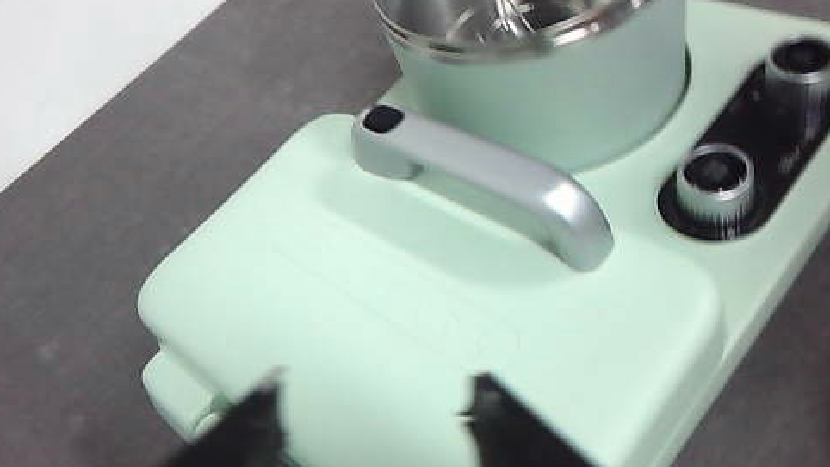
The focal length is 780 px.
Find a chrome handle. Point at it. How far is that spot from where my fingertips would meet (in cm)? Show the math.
Where the fingertips would meet: at (375, 371), depth ≈ 13.3 cm
Chrome handle: at (491, 178), depth ≈ 33.6 cm
Forward = object depth − fingertip depth = 33.6 − 13.3 = 20.3 cm
Right of the fingertips ≈ 5.0 cm
Down from the fingertips ≈ -4.2 cm
Total distance = √(forward² + right² + down²) = √(20.3² + 5.0² + (-4.2)²) = 21.3 cm
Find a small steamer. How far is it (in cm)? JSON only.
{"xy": [545, 57], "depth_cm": 35.6}
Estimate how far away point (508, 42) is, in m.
0.36
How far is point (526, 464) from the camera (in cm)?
8.9
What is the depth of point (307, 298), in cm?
37.4
